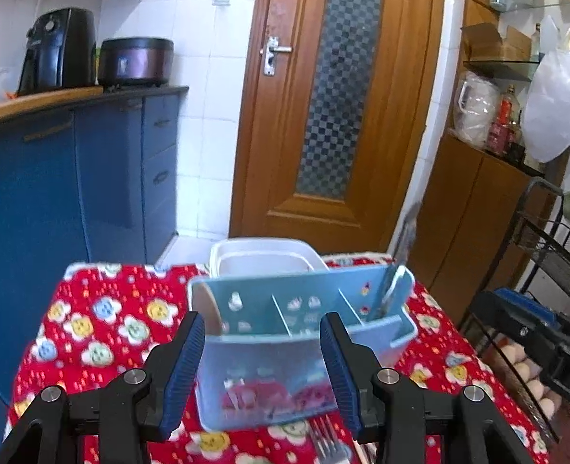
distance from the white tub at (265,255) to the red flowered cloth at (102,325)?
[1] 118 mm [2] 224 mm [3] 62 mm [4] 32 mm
2
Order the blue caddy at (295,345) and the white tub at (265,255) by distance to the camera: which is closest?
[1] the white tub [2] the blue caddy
2
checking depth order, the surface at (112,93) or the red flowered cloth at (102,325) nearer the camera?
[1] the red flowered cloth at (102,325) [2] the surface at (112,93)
1
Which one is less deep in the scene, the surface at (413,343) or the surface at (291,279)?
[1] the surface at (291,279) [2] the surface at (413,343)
1
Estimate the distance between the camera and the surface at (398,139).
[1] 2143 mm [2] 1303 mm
2
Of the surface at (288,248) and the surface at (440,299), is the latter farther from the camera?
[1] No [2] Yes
2
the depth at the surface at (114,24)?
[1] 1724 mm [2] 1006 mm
2
